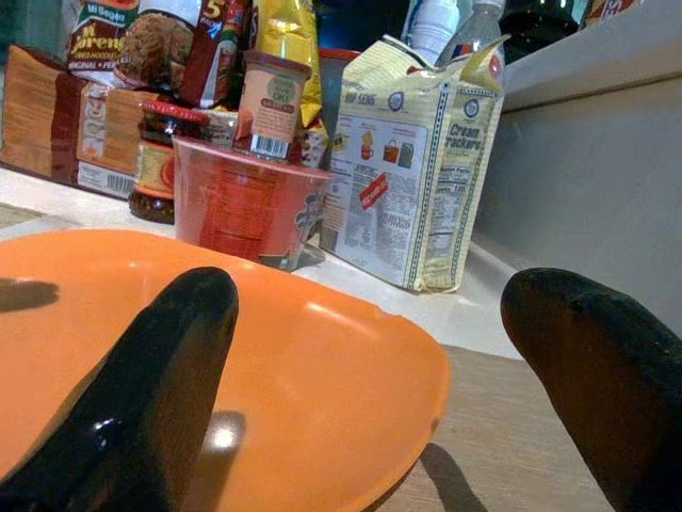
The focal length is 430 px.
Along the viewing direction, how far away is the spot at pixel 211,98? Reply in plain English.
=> Depth: 43.4 cm.
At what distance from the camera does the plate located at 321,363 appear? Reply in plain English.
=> Roughly 20.0 cm from the viewpoint.
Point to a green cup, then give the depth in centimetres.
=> The camera can't see the green cup from here.
